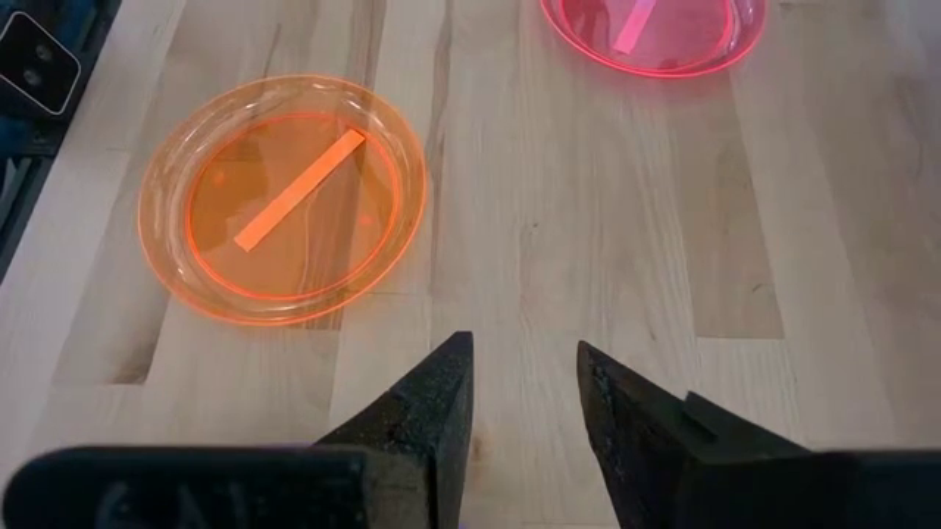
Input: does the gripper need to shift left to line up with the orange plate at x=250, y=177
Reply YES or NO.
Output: YES
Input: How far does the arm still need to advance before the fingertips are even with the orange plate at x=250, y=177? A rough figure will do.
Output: Close to 18 cm.
